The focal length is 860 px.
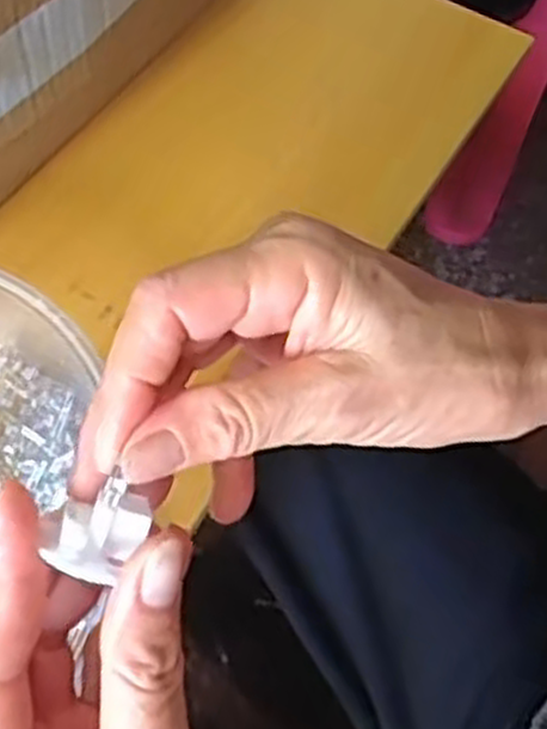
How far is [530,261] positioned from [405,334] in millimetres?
879

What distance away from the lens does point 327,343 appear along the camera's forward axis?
0.787 feet

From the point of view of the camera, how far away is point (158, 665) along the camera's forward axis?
0.754ft

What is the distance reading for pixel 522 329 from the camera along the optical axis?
0.842ft

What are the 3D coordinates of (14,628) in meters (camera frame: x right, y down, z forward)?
(-0.064, 0.061, 0.229)

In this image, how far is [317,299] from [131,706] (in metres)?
0.11

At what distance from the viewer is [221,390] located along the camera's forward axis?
9.26 inches

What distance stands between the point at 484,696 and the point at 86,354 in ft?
0.80

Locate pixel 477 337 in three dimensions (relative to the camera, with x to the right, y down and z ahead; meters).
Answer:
(0.056, -0.009, 0.246)

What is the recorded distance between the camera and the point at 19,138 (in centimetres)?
40.0

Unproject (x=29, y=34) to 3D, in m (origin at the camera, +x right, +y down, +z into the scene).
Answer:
(-0.106, -0.142, 0.346)

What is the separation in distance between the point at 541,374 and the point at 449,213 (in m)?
0.81

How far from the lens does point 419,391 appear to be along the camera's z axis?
23.9 centimetres

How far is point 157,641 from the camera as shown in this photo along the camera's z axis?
23.0cm

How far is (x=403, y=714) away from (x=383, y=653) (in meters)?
0.03

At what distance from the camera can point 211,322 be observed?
23.1cm

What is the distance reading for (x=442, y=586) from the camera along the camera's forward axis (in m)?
0.45
